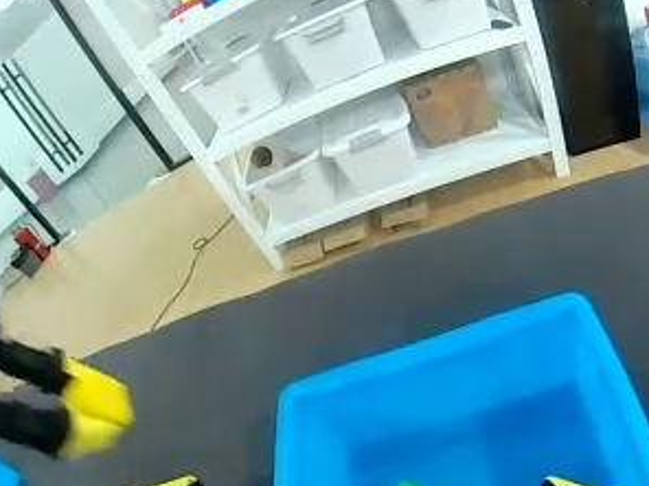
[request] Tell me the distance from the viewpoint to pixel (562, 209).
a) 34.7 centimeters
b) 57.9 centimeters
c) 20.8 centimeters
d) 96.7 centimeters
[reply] a
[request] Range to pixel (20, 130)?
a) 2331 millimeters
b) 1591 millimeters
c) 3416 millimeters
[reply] c
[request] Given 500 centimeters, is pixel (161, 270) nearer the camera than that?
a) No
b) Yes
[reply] b
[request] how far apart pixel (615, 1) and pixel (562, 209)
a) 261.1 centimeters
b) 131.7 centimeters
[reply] b
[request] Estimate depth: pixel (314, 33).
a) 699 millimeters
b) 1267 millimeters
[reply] b
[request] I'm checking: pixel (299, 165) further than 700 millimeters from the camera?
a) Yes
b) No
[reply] a
